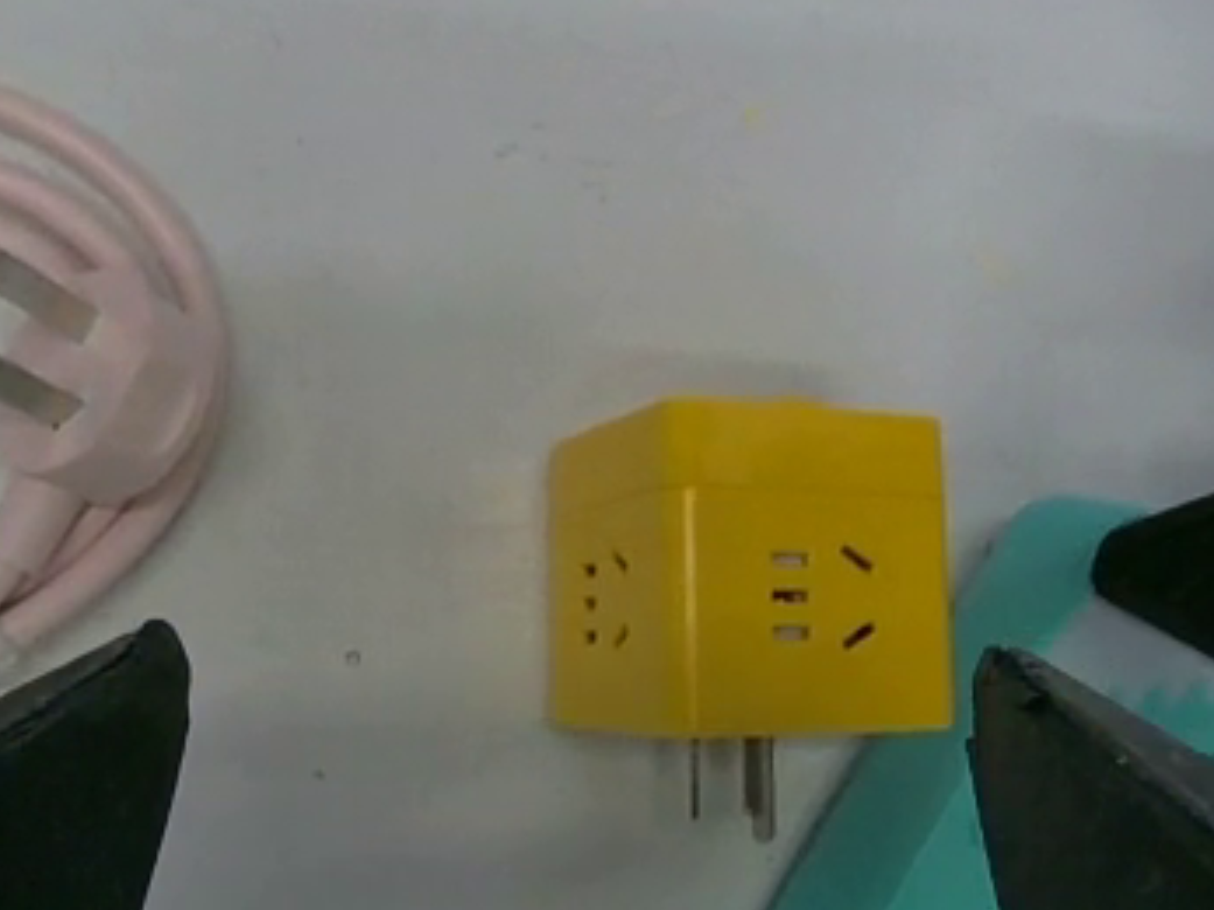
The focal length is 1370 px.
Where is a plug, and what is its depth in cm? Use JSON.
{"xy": [99, 393], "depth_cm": 21.6}
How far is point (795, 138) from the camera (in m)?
0.32
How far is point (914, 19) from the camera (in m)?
0.34
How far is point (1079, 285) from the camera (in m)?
0.35
